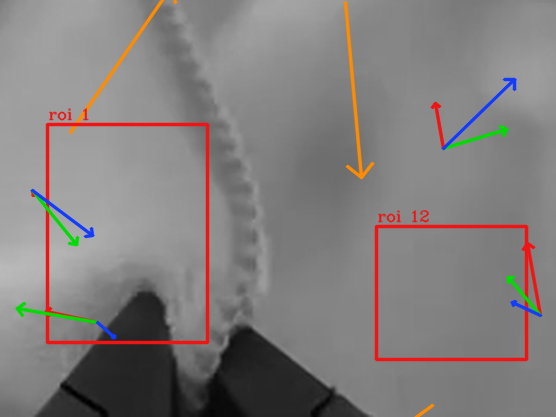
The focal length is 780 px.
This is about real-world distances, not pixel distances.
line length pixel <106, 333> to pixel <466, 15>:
0.523 meters
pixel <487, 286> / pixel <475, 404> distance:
0.069 meters
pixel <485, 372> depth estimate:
0.440 meters
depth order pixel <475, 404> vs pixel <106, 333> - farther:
pixel <475, 404>
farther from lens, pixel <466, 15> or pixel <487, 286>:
pixel <466, 15>
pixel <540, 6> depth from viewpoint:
0.582 meters
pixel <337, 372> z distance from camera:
0.426 meters
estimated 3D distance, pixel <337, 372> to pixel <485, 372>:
0.076 meters
